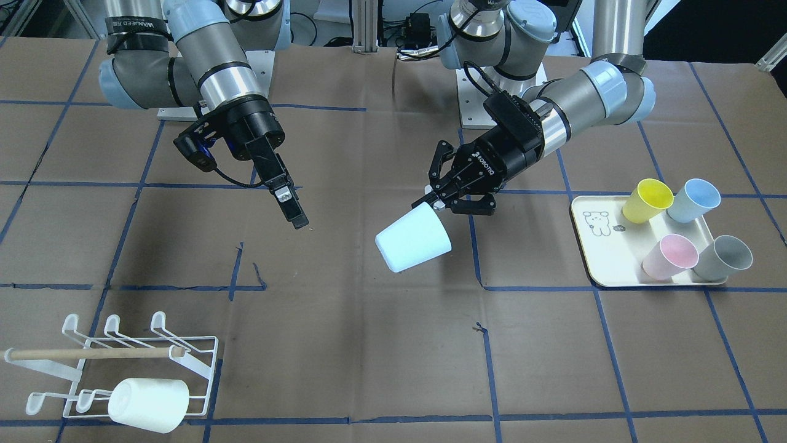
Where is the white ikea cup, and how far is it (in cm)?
(159, 405), 60.8 cm
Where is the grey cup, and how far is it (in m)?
(728, 254), 0.881 m
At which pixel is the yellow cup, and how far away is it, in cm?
(650, 196), 94.4 cm
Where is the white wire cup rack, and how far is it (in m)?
(93, 369), 0.749 m
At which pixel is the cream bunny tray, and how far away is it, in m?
(615, 249), 0.919 m
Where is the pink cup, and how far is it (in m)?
(674, 253), 0.881 m
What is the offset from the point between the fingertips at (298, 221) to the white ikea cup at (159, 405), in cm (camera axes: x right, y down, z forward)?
-20.5, 26.1, 3.3
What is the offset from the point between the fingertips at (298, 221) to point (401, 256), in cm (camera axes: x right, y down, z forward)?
13.8, 4.6, -1.9
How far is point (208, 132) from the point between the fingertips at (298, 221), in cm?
16.7
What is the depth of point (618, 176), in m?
1.028
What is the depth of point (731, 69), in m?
1.233
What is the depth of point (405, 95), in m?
1.117
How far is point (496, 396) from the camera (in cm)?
76.6
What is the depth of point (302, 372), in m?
0.769
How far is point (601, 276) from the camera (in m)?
0.886
